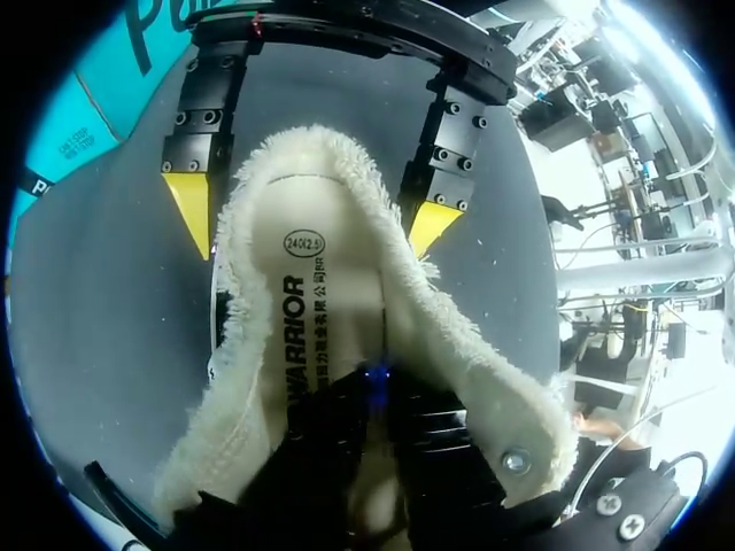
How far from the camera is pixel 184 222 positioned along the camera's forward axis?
0.092 meters

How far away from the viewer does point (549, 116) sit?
1148mm

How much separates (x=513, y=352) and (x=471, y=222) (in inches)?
4.24

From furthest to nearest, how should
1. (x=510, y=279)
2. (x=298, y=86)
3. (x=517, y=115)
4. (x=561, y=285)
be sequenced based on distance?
(x=517, y=115)
(x=561, y=285)
(x=510, y=279)
(x=298, y=86)

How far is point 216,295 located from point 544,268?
25.6 centimetres

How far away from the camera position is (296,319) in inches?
3.74

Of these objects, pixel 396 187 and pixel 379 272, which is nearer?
pixel 379 272

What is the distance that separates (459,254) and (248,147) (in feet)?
0.481

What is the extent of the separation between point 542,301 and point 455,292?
0.112 m

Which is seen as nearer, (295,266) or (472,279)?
(295,266)

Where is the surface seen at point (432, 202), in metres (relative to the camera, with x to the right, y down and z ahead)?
(0.019, -0.030, 0.084)

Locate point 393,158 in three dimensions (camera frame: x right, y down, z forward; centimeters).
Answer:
(0.8, -8.1, 13.9)

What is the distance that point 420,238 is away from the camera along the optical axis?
0.094m

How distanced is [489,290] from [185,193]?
0.182 metres

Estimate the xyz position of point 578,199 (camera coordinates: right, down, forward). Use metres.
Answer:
(2.003, -0.882, 1.734)

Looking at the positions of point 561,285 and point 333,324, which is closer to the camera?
point 333,324

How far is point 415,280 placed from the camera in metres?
0.090

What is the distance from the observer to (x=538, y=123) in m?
1.269

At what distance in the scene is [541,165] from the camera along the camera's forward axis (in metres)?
1.474

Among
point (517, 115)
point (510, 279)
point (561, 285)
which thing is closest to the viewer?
point (510, 279)

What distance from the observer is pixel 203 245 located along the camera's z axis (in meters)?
0.079

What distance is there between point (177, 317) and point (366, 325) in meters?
0.095

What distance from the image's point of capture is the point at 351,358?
9.9 centimetres
